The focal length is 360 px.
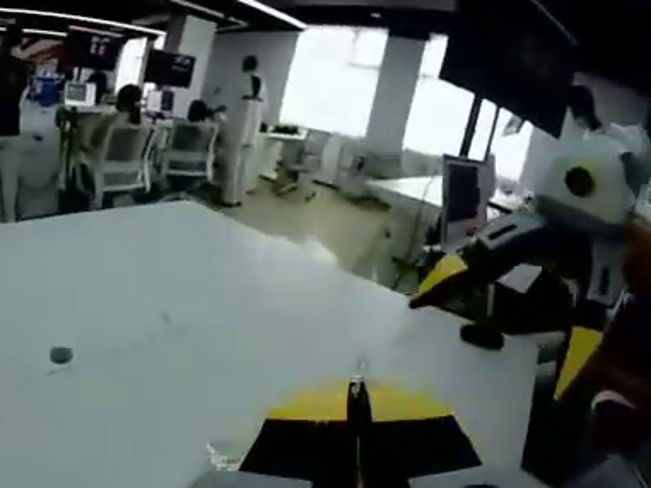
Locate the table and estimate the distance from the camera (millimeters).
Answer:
(110, 296), 599 millimeters

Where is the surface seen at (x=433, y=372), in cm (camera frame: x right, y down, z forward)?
(18.5, 23.1, 59.1)

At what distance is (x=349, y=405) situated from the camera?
0.295ft

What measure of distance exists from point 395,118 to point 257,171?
6.714 feet

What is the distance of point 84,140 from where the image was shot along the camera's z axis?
2418 mm

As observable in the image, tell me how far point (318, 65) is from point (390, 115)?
1.492 m

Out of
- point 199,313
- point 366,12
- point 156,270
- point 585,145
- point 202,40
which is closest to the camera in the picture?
point 585,145

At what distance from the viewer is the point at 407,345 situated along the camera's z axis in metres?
0.662

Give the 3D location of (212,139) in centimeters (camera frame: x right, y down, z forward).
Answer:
(-104.7, -93.8, 310.0)

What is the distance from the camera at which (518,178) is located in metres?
4.019

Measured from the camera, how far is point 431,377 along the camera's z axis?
57.7 centimetres

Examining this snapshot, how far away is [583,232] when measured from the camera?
0.216 metres

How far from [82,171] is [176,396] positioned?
2584 millimetres

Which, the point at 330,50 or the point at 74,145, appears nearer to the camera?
the point at 74,145

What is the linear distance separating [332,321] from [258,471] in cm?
64.9

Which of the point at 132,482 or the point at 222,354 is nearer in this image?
the point at 132,482

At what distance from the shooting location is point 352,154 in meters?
5.031

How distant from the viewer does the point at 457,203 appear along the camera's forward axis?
3.022 ft
